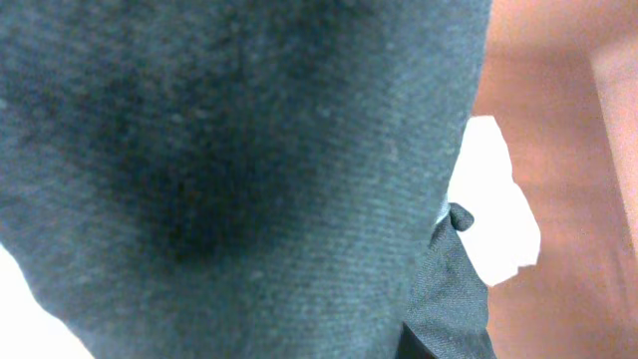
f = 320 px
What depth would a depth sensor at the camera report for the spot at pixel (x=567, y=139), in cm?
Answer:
approx. 47.3cm
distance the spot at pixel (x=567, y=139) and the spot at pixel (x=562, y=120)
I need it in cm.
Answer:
approx. 3.0cm
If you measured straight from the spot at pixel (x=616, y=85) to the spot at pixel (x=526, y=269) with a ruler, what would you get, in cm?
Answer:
approx. 33.0cm
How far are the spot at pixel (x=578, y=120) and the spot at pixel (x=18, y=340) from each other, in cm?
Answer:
approx. 73.0cm
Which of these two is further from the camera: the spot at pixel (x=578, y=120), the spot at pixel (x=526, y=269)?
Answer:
the spot at pixel (x=578, y=120)
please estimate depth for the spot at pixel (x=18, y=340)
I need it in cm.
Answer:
approx. 28.5cm
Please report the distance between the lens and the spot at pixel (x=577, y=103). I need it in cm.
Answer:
approx. 49.3cm
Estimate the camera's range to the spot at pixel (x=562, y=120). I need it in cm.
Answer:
approx. 48.0cm
